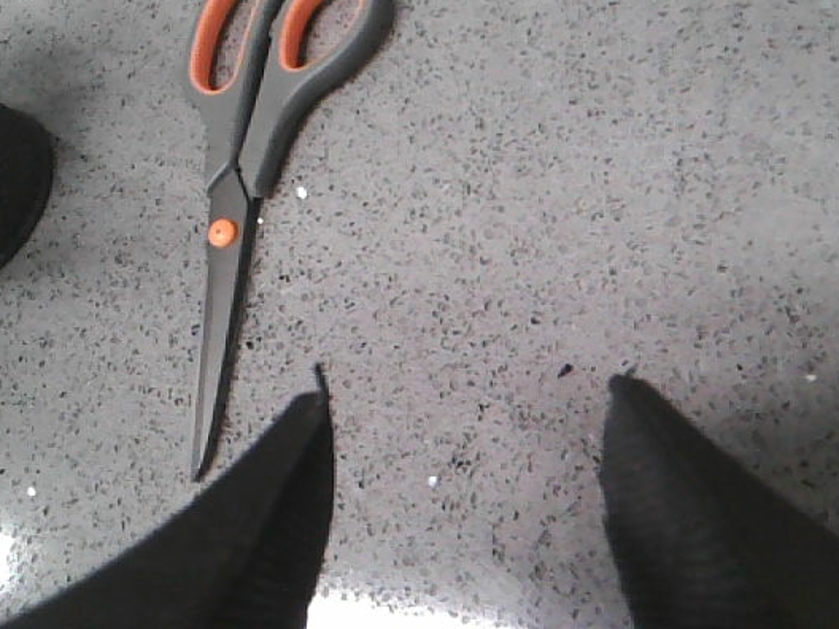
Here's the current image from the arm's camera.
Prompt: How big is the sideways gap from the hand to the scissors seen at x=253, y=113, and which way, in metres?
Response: Around 0.077 metres left.

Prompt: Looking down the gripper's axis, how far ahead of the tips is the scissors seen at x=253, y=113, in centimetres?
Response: 18.0 centimetres along the approach axis.

